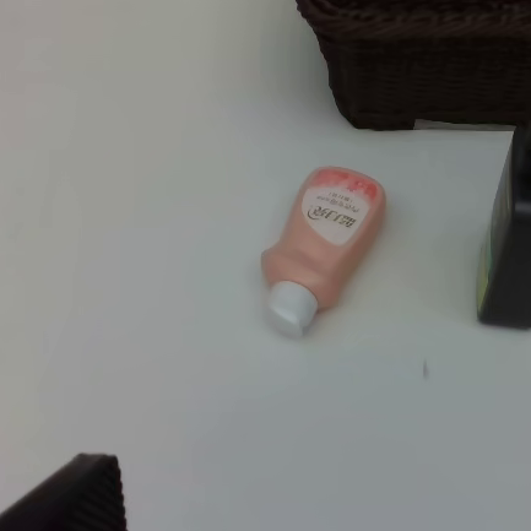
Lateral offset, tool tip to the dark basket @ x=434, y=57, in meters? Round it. 0.06 right
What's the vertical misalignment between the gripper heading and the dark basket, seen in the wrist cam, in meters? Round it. 0.03 up
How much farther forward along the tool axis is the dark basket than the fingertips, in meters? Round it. 0.39
